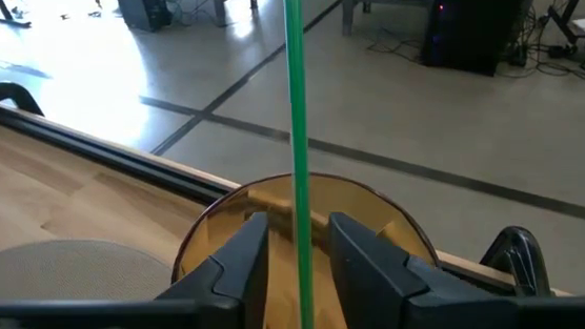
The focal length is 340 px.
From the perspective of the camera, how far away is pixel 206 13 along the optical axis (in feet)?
10.99

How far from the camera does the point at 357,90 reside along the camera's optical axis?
7.071ft

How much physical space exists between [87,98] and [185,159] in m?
1.07

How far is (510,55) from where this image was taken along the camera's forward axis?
92.66 inches

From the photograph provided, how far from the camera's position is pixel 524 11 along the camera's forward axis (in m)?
2.11

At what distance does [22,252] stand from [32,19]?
4.36 meters

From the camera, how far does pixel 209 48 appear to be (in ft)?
9.04

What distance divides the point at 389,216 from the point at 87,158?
0.40 meters

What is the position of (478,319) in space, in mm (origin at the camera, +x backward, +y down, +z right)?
(-44, 20, 23)

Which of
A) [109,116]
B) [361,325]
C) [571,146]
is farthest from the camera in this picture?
[109,116]

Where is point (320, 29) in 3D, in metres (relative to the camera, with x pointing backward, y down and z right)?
(-2.937, -1.140, 0.232)

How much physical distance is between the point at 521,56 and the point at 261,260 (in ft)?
9.18

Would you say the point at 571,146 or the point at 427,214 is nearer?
the point at 427,214

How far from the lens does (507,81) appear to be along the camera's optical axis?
7.116ft

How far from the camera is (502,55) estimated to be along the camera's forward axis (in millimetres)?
2278

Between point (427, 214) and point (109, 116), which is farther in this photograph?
point (109, 116)

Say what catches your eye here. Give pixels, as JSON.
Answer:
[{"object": "green straw", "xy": [295, 90]}]

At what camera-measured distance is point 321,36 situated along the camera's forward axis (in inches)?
111.71
